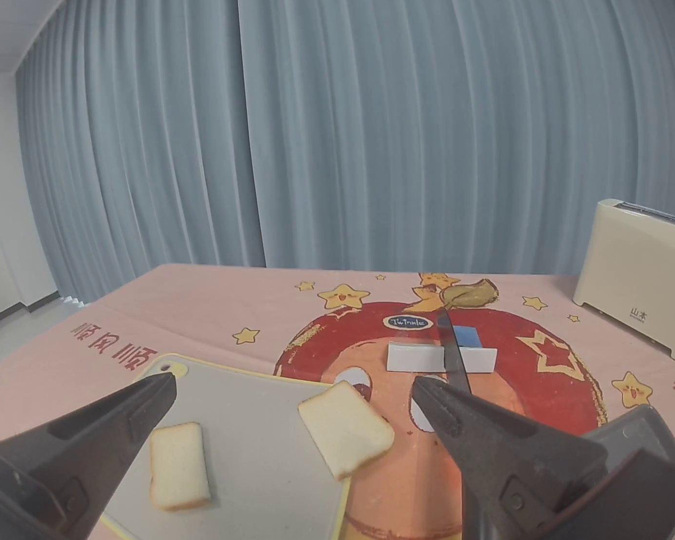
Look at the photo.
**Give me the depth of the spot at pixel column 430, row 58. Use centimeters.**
From where the picture was taken, the spot at pixel column 430, row 58 is about 68.5 cm away.

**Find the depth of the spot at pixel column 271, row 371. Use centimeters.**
The estimated depth of the spot at pixel column 271, row 371 from the camera is 26.7 cm.

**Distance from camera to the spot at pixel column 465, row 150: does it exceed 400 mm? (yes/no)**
yes

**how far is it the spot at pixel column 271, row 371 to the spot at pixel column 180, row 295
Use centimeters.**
The real-world distance between the spot at pixel column 271, row 371 and the spot at pixel column 180, row 295 is approximately 29.6 cm.

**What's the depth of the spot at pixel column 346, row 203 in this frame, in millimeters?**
The spot at pixel column 346, row 203 has a depth from the camera of 971 mm.

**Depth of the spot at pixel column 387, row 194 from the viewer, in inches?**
The distance between the lens and the spot at pixel column 387, row 194 is 35.8 in.

